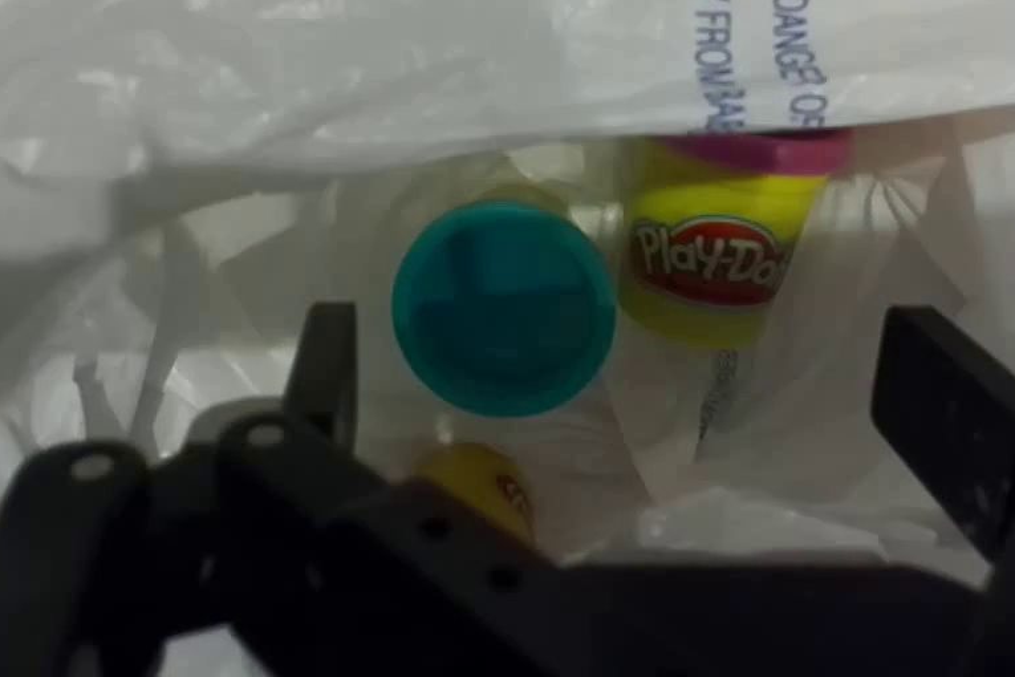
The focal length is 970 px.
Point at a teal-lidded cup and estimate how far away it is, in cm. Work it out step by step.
Position in the image: (500, 287)
Endpoints: (454, 208), (553, 408)
Size in pixels = √((553 − 454)² + (408 − 208)²) = 223 px
Real size ≈ 5.3 cm
Depth = focal length × real size / size in pixels = 970 × 5.3 / 223 = 23.1 cm
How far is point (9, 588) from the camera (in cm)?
8.8
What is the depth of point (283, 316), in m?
0.29
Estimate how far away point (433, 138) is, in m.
0.14
